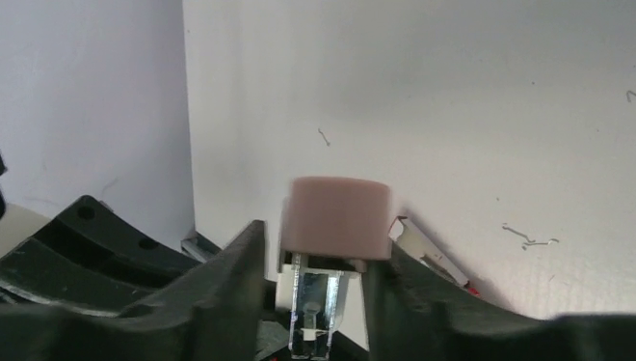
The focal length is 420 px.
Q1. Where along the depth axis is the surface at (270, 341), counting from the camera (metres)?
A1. roughly 0.16m

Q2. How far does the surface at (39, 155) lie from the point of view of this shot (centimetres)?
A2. roughly 61cm

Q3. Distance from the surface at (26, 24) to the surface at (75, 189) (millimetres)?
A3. roughly 243mm

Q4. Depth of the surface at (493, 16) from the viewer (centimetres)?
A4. roughly 25cm

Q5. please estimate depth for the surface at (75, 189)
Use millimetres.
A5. roughly 642mm

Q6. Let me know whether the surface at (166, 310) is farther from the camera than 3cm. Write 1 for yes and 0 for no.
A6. 1

